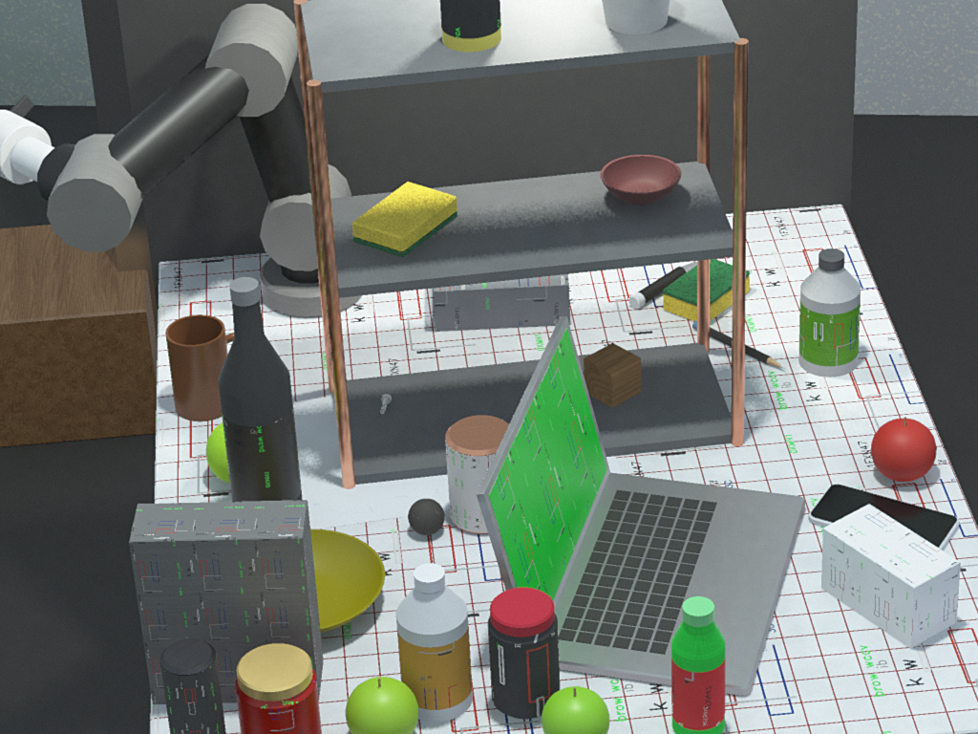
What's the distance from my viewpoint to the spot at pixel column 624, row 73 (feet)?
10.9ft.
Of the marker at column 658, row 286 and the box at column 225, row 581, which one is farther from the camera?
The marker.
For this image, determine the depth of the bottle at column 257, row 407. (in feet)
9.2ft.
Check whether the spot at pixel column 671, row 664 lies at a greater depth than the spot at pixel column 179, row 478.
No.
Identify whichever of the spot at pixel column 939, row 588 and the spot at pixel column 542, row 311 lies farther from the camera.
The spot at pixel column 542, row 311.
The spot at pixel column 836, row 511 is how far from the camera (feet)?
9.4ft.
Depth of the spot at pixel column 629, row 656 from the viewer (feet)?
8.8ft.
